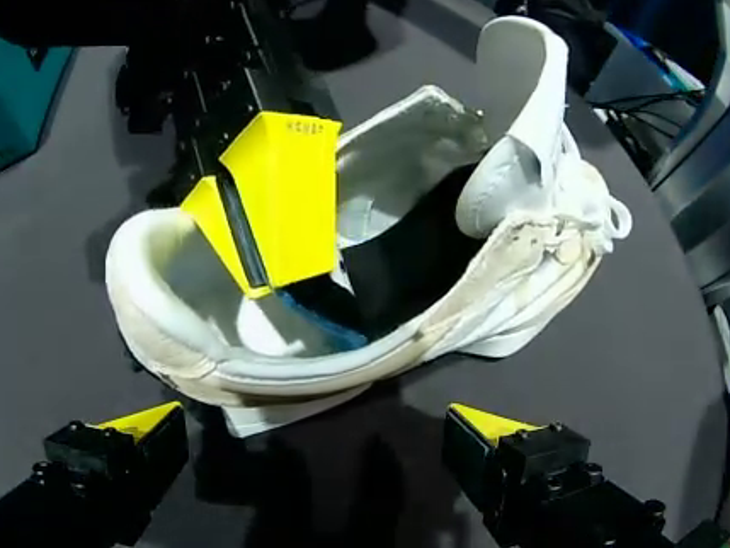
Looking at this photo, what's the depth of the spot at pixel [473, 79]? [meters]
0.318 m from the camera.
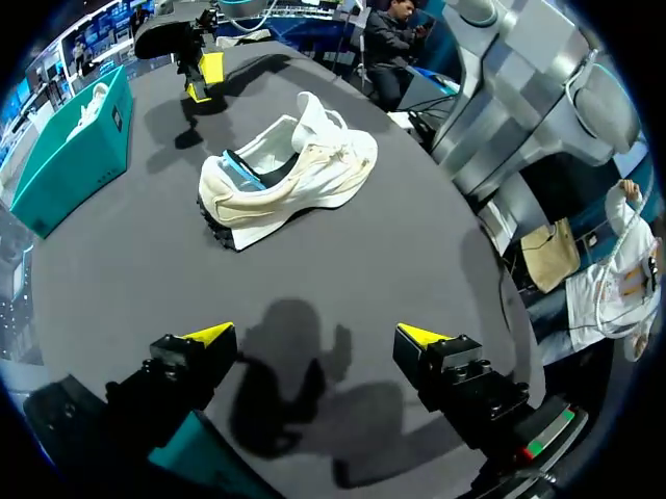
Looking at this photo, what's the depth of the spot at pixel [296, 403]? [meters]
0.214 m from the camera.
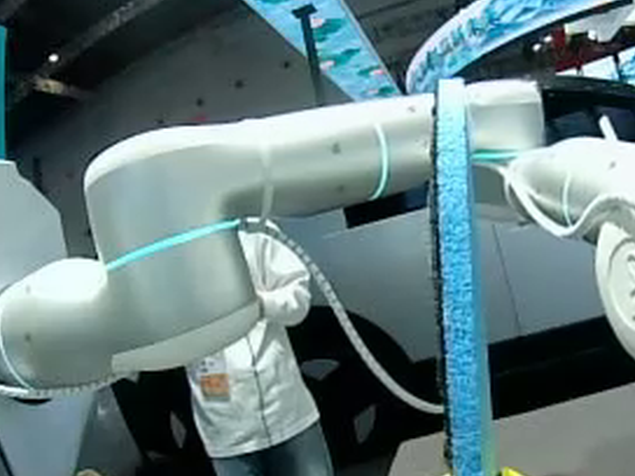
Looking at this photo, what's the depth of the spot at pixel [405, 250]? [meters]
2.621 m from the camera.
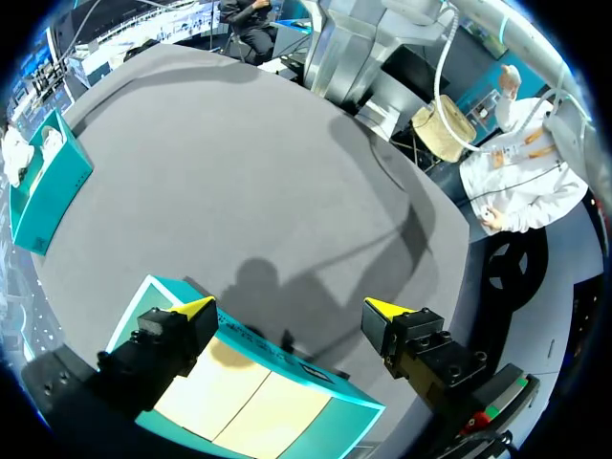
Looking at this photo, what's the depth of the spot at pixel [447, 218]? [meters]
0.522 m from the camera.
